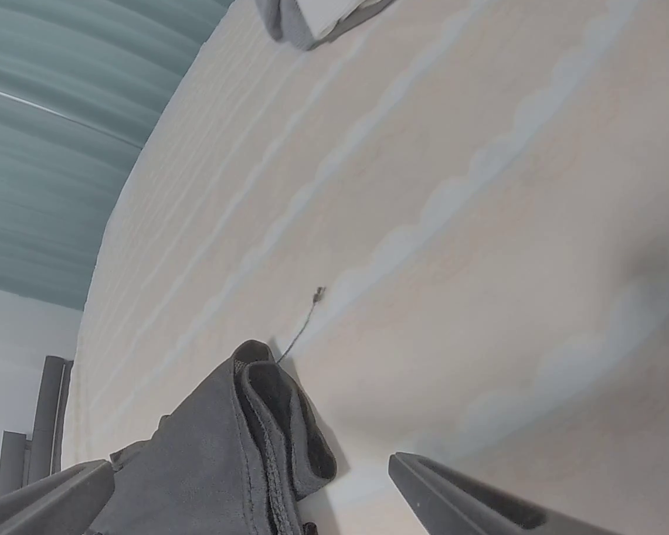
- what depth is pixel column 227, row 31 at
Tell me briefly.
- From where the picture was taken, pixel column 227, row 31 is about 63.6 centimetres away.
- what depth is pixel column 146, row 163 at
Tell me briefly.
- From where the picture was taken, pixel column 146, row 163 is about 80.8 centimetres away.
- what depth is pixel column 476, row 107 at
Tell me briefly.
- From where the picture was taken, pixel column 476, row 107 is about 13.2 centimetres away.
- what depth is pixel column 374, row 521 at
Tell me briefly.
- From where the picture was taken, pixel column 374, row 521 is about 9.4 centimetres away.
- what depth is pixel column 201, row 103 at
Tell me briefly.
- From where the picture was taken, pixel column 201, row 103 is about 50.7 centimetres away.
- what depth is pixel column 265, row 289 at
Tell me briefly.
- From where the picture was taken, pixel column 265, row 289 is about 18.6 centimetres away.
